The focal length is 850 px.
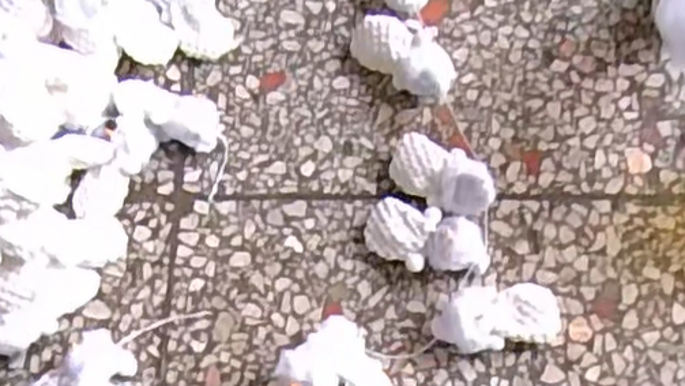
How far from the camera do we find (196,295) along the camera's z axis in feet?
2.092

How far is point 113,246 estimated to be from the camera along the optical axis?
647mm

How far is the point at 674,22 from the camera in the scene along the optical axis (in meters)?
0.630

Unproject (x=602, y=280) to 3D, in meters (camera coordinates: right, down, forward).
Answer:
(0.193, 0.065, 0.623)

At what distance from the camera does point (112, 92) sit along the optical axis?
2.226 feet

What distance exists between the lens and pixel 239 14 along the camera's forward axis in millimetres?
728

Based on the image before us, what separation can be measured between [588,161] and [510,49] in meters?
0.116

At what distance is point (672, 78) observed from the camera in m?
0.680

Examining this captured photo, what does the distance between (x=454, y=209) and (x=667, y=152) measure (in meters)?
0.182

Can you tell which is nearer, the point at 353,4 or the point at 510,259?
the point at 510,259

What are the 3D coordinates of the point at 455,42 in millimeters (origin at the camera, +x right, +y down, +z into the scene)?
(95, -125, 705)

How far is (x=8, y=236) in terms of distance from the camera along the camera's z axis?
0.580 metres

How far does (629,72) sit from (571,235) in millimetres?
152

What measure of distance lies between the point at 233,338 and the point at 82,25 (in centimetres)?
26.3

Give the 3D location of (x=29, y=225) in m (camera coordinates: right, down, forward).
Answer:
(-0.214, 0.022, 0.587)

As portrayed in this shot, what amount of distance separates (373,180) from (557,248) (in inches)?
5.90

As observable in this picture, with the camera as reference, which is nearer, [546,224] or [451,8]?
[546,224]

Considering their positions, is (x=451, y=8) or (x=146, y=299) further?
(x=451, y=8)

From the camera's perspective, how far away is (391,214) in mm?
625

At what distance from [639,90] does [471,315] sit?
246 millimetres

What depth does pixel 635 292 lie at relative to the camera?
2.026 ft
